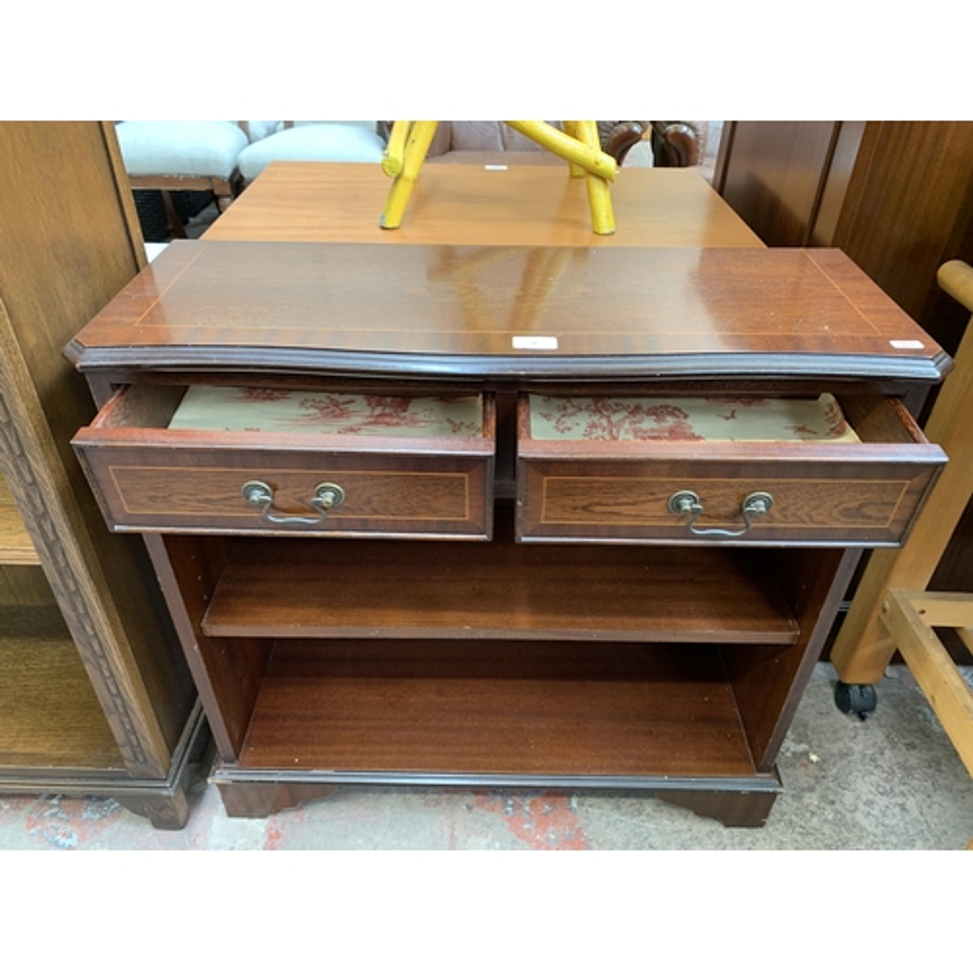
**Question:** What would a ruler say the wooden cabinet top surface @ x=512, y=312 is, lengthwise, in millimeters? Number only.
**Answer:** 886

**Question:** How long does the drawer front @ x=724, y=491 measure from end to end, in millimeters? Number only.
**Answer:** 405

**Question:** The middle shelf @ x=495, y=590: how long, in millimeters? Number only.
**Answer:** 689

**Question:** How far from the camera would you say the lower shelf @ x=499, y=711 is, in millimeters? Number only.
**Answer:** 1477

